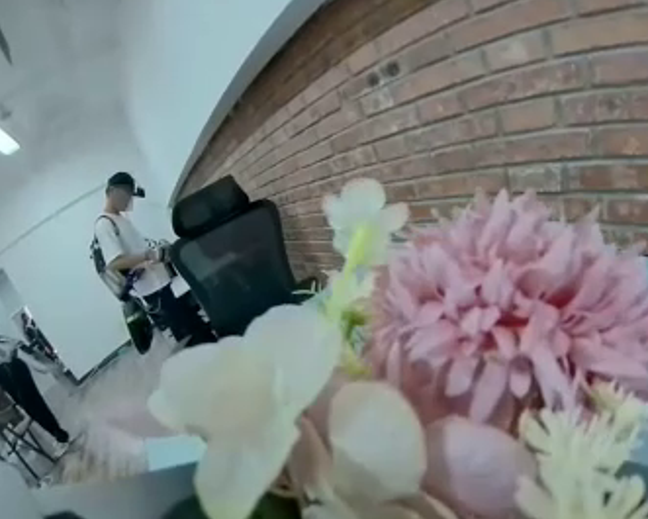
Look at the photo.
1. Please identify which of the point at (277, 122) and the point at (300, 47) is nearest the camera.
The point at (300, 47) is closer to the camera.
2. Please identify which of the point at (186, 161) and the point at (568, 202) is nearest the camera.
The point at (568, 202) is closer to the camera.
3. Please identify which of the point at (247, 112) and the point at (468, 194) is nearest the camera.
The point at (468, 194) is closer to the camera.
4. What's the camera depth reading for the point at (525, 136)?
Roughly 45.0 centimetres.
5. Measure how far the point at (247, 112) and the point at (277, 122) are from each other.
25.5 centimetres or so.
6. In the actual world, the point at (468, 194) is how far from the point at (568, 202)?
It comes to 22.7 centimetres.
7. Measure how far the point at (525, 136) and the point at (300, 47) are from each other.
Approximately 72.2 centimetres.
